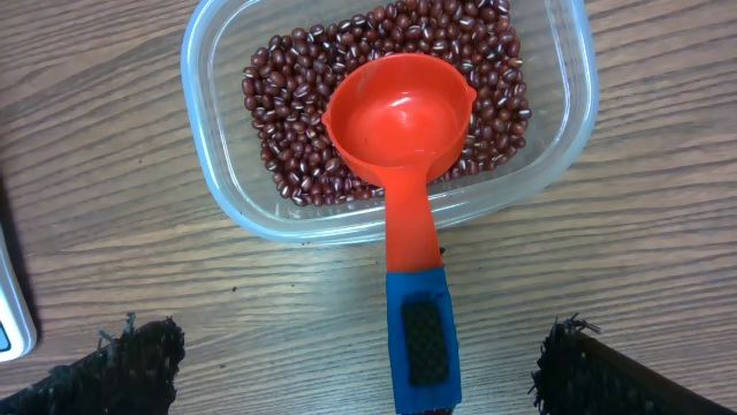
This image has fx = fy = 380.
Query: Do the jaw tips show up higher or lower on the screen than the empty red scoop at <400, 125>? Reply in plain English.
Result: In the image, the jaw tips appear lower than the empty red scoop at <400, 125>.
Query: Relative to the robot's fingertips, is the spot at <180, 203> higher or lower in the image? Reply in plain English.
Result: In the image, the spot at <180, 203> appears higher than the robot's fingertips.
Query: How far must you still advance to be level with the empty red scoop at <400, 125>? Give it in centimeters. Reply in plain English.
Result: That'd be 11.2 centimeters.
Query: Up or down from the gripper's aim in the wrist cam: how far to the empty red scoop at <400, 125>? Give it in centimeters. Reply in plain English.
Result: Estimate: 3.1 centimeters up.
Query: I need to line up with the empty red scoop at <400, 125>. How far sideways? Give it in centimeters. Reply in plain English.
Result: I'd say 1.6 centimeters to the right.
